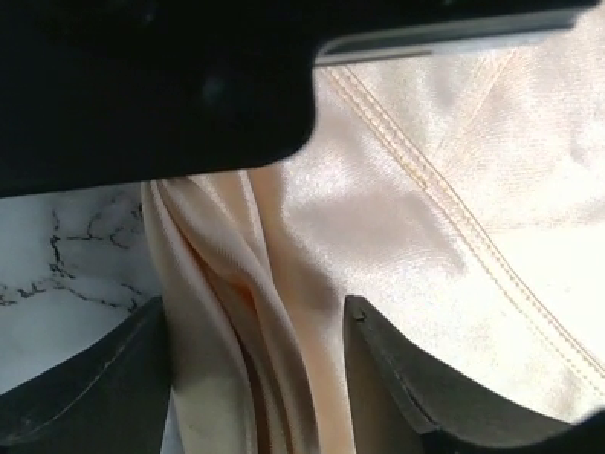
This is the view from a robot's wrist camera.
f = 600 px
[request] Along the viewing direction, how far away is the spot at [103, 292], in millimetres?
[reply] Approximately 145 mm.
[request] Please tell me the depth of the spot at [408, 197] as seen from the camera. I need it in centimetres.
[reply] Approximately 17.2 cm.
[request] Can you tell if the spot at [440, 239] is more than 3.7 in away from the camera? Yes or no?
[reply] Yes.
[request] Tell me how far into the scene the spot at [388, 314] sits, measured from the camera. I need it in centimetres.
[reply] Approximately 18.0 cm.
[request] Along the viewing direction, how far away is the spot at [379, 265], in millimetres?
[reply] Approximately 174 mm.
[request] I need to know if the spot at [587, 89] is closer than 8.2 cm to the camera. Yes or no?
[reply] No.
